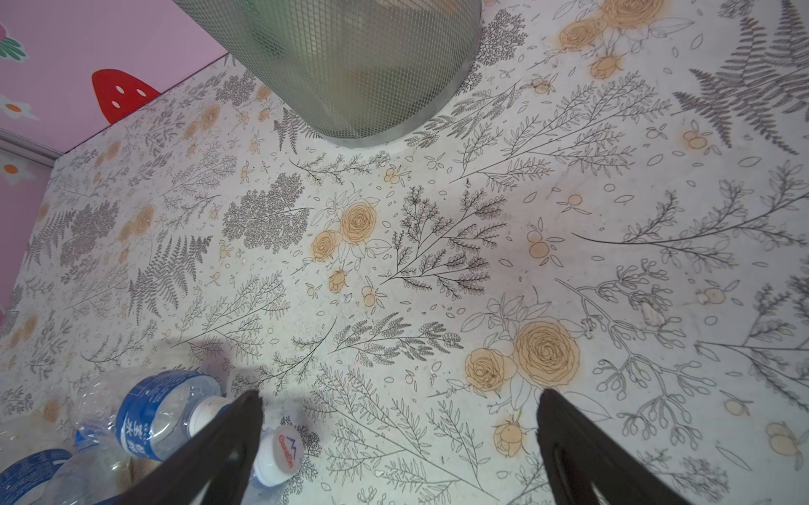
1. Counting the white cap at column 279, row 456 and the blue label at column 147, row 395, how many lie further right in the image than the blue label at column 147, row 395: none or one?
One
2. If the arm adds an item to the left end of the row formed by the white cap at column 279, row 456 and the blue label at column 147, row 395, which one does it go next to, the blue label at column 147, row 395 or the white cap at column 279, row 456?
The blue label
